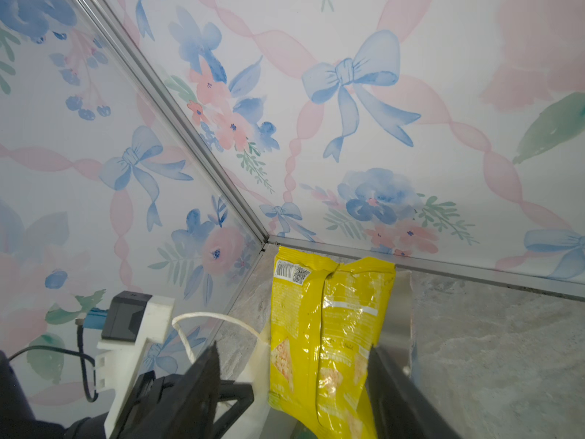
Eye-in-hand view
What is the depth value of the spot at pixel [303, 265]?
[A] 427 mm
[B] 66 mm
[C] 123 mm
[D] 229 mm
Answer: D
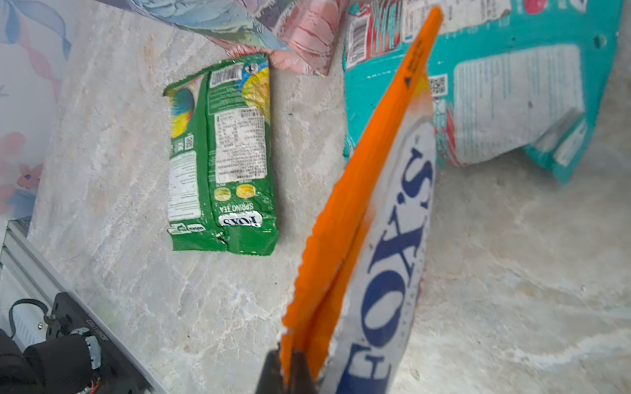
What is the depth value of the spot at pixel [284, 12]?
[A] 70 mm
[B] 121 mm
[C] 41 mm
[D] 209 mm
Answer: D
